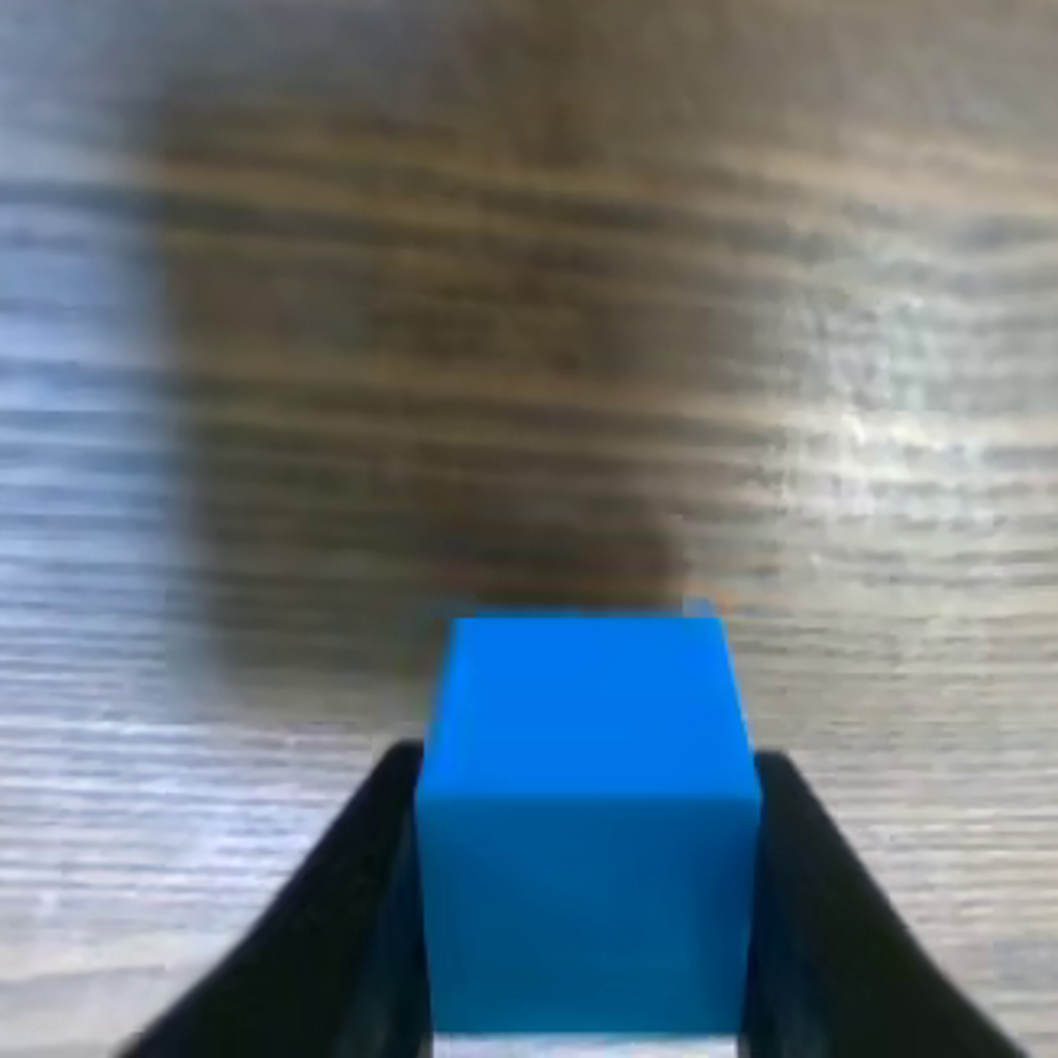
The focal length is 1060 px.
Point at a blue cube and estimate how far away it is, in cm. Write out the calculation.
Position in the image: (590, 784)
Opposite edges: (418, 825), (758, 825)
Apparent size = 758 − 418 = 340 px
Real size ≈ 2.5 cm
Depth = focal length × real size / apparent size = 1060 × 2.5 / 340 = 7.8 cm
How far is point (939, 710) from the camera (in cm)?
11.9
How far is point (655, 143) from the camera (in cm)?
9.2
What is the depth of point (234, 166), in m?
0.09
